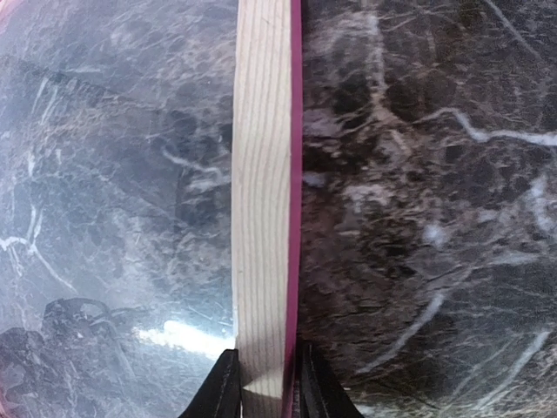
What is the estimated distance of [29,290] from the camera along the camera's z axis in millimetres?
141

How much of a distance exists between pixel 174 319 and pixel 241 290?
0.046 m

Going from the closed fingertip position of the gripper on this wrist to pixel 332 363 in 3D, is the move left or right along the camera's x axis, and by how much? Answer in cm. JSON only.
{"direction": "right", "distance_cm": 2.2}

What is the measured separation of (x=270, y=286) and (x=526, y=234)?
88 mm

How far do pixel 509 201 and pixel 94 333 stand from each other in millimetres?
188

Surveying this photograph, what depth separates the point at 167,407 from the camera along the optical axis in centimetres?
11.7

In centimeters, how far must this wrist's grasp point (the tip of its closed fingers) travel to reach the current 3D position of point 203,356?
3.2

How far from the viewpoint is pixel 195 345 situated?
109 millimetres

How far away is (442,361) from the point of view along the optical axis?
8.5 cm

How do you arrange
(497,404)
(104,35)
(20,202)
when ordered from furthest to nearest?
(20,202) → (104,35) → (497,404)

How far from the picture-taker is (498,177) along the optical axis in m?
0.077

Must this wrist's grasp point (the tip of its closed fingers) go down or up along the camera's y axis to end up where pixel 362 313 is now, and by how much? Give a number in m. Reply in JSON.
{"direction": "up", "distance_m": 0.017}

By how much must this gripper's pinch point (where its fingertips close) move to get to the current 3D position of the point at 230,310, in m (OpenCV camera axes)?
(-0.015, -0.015, 0.010)

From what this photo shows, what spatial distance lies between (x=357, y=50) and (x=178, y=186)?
78 mm

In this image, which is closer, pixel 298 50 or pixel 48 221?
pixel 298 50

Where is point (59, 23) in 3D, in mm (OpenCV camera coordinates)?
(-125, -110, 122)

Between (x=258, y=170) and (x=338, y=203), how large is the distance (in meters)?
0.029

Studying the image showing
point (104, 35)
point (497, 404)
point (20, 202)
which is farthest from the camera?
point (20, 202)

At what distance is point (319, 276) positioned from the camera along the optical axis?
9.5 centimetres

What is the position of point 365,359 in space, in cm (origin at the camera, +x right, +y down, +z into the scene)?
(3.3, 5.2, 9.2)

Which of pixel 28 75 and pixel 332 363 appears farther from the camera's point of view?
pixel 28 75

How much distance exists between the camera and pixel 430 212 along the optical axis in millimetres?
84

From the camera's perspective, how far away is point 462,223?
0.267 feet

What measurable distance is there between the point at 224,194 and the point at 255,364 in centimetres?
5.7

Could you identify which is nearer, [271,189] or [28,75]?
[271,189]

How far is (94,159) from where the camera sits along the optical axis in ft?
0.381

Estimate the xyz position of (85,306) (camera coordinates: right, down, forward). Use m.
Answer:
(-0.093, 0.049, 0.125)
